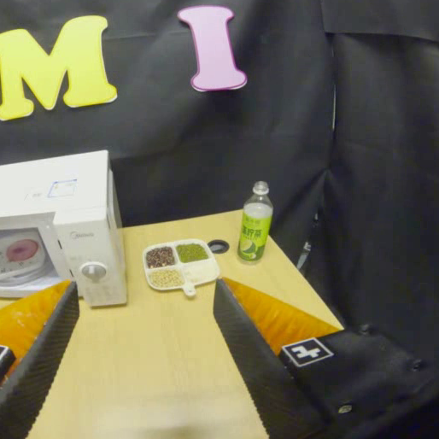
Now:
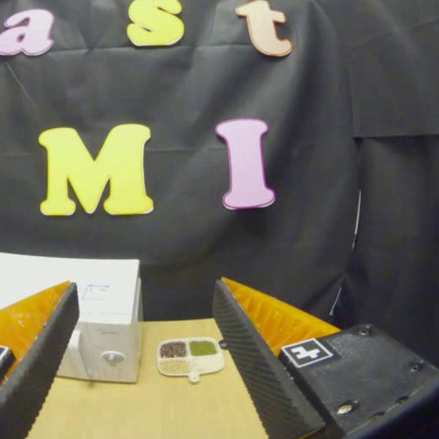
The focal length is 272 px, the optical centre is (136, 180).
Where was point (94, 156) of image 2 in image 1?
[48, 51]
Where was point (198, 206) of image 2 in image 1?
[166, 89]
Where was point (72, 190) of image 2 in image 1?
[28, 89]
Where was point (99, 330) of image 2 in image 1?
[72, 232]
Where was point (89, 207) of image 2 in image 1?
[48, 104]
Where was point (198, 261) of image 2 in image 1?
[172, 149]
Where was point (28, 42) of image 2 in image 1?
out of view
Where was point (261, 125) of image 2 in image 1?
[226, 12]
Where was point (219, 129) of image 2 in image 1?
[181, 14]
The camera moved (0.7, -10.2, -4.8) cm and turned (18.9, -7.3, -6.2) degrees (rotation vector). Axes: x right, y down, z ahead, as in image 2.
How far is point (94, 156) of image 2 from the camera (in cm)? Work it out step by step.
In image 1: (48, 51)
Lens distortion: too large to triangulate
Depth by eye ≈ 83.6 cm
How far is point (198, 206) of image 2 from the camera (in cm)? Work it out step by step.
In image 1: (166, 89)
Lens distortion: too large to triangulate
Depth by eye ≈ 82.3 cm
